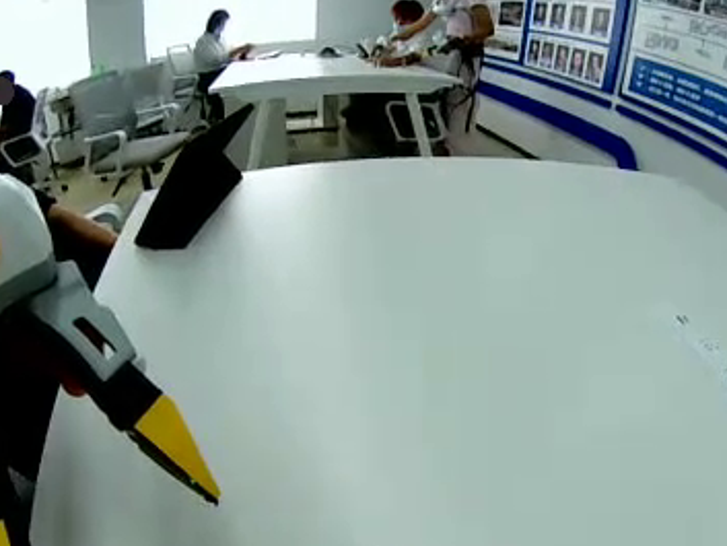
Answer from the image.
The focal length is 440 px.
From the camera, pixel (493, 106) is more distant than pixel (600, 124) by 1.25 m.
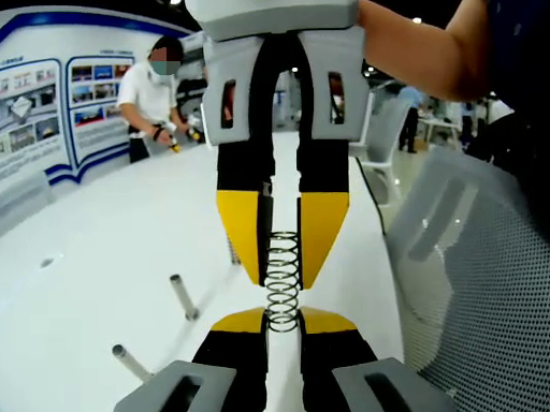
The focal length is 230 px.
From the camera, pixel (145, 362) is more distant than pixel (337, 29) by 0.07 m.
